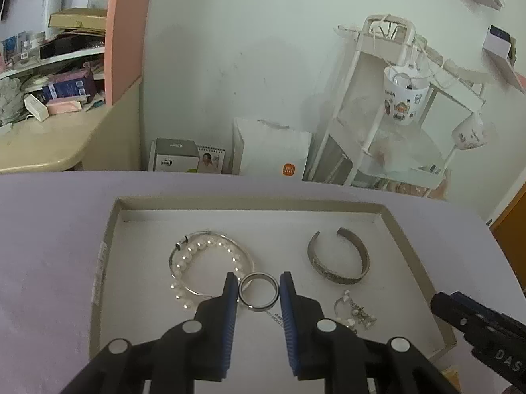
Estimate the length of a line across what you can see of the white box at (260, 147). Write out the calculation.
True span ≈ 23.4 cm
Endpoints: (234, 145), (308, 152)
Apparent span = √((308 - 234)² + (152 - 145)²) = 74 px
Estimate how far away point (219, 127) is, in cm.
72.4
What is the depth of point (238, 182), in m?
0.28
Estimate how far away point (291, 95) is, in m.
0.67
